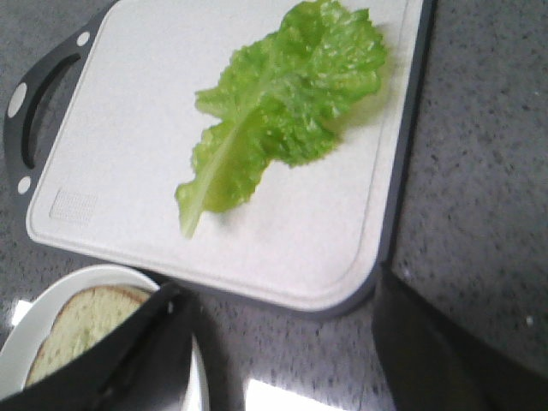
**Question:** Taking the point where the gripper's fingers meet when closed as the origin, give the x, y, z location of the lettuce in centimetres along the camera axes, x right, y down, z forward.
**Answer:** 0.7, -9.8, 13.3

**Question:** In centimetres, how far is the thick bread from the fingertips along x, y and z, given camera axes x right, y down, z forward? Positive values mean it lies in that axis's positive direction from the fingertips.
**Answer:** -10.4, 3.5, 13.0

